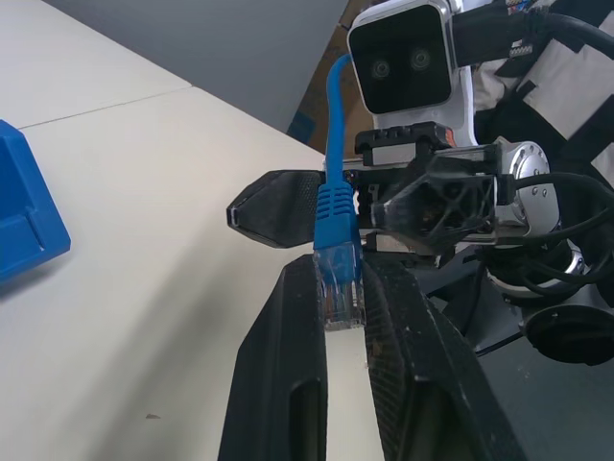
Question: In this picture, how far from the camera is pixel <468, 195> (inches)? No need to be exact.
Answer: 5 in

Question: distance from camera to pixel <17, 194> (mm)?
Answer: 195 mm

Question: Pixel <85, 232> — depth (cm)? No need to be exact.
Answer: 25 cm

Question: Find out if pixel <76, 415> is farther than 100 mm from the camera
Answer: yes

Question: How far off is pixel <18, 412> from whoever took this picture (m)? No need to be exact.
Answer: 0.16 m

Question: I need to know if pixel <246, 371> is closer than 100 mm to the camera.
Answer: yes

